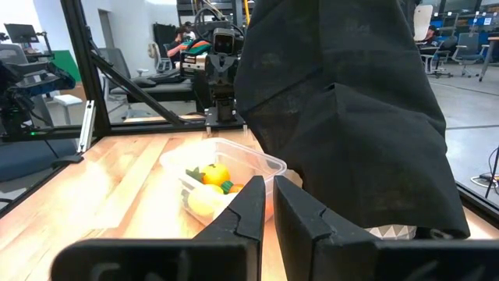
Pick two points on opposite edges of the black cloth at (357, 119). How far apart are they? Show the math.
Physical size ≈ 26.4 cm
Edges: (259, 141), (437, 102)
Size in pixels = sqrt((437 - 259)^2 + (141 - 102)^2) = 182 px
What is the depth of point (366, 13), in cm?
30.0
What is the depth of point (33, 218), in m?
0.403
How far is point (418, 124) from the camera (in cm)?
27.6
